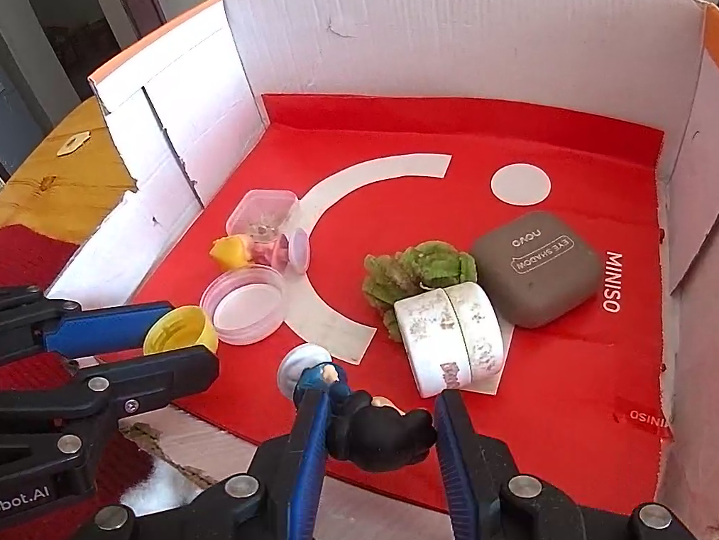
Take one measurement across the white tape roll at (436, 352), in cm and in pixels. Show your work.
Physical size ≈ 1.9 cm
Opposite edges: (405, 351), (461, 335)
Apparent size = sqrt((461 - 405)^2 + (351 - 335)^2) = 58 px
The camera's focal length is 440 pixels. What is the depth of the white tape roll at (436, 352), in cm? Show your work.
Depth = focal length * physical size / apparent size = 440 * 1.9 / 58 = 14.4 cm
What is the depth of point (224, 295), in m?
0.197
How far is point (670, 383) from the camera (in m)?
0.141
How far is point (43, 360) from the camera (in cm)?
21.3
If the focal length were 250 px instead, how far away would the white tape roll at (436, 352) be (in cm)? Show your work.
Depth = focal length * physical size / apparent size = 250 * 1.9 / 58 = 8.2 cm
